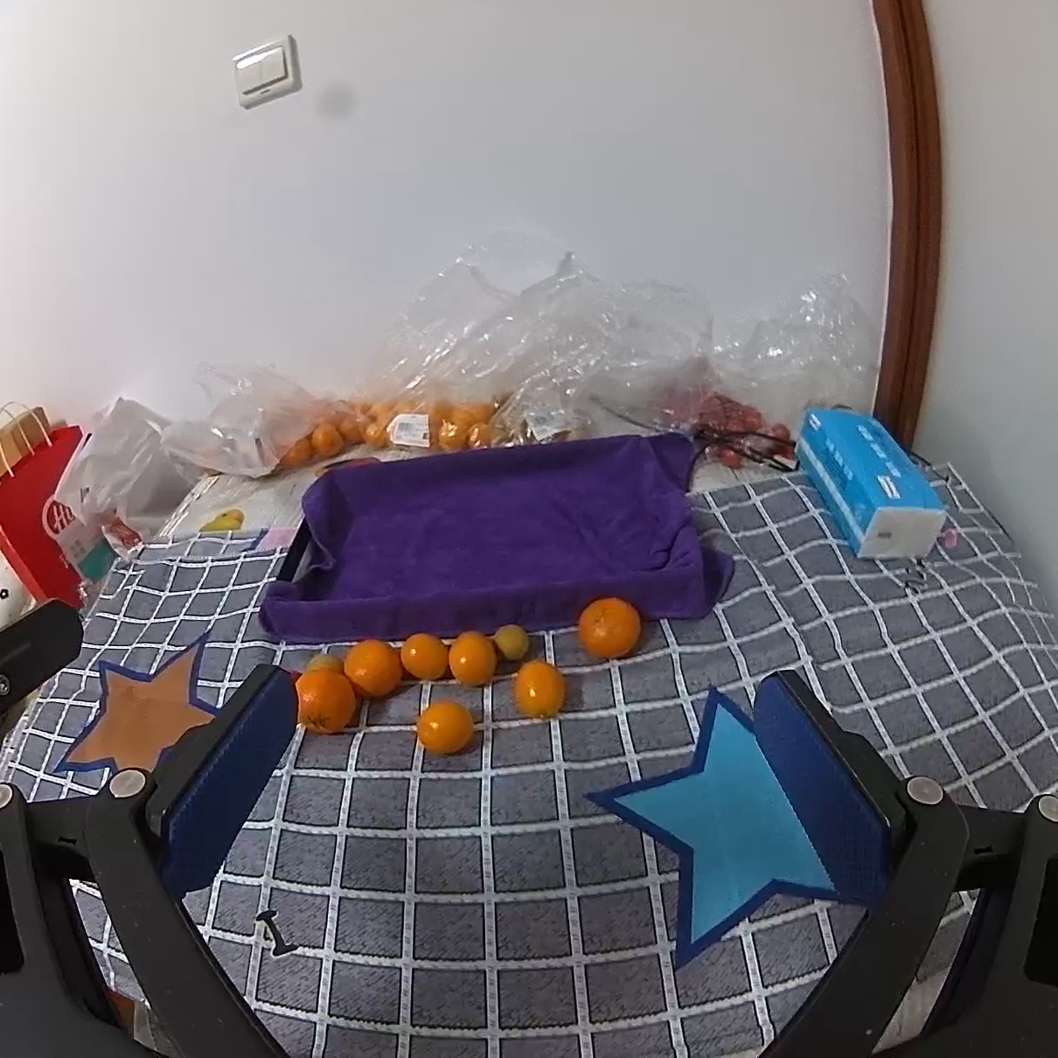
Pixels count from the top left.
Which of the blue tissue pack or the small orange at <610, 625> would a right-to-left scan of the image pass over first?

the blue tissue pack

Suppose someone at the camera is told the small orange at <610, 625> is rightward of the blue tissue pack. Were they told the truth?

no

